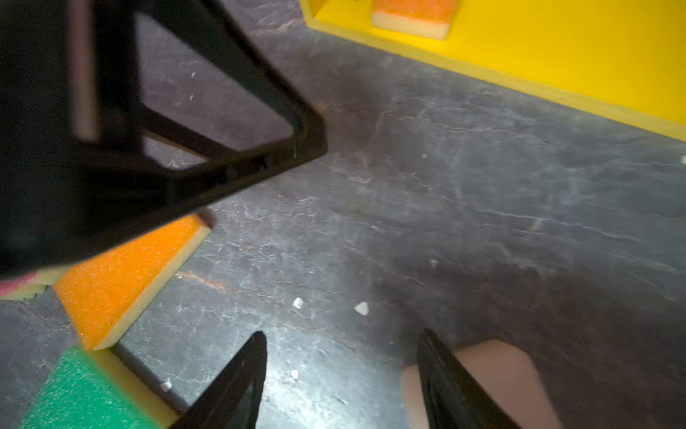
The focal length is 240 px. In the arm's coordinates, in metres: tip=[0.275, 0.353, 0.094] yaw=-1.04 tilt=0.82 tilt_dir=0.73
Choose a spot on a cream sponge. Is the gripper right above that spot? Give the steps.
Cream sponge: pixel (501, 371)
Where the gripper would land: (359, 323)
Gap right in the picture ≈ 0.078 m
Gap up in the picture ≈ -0.019 m
Picture right, in the arm's axes = (cos(yaw), sin(yaw)) = (cos(-1.04), sin(-1.04)) = (0.506, -0.862)
Picture up, in the arm's axes = (-sin(yaw), cos(yaw)) = (0.862, 0.506)
Move = gap right × picture right + gap up × picture up = 0.078 × (0.506, -0.862) + (-0.019) × (0.862, 0.506) = (0.023, -0.077) m
New position = tip + move = (0.275, 0.353) + (0.023, -0.077) = (0.298, 0.276) m
Distance to move = √(0.023² + (-0.077)²) = 0.080 m
Lined up (within 0.02 m)? 0.080 ≥ 0.02, so no
